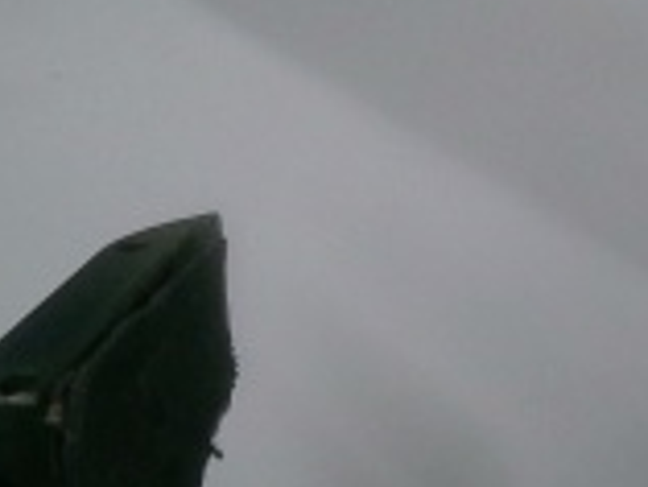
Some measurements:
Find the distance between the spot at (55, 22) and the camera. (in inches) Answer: 10.8 in
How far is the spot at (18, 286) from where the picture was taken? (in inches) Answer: 8.3 in
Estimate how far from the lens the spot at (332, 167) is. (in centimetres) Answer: 21.3 cm
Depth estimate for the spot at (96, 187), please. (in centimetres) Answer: 22.6 cm
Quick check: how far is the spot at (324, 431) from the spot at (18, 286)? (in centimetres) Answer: 8.2 cm
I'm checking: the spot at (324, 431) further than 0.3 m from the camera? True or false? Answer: false
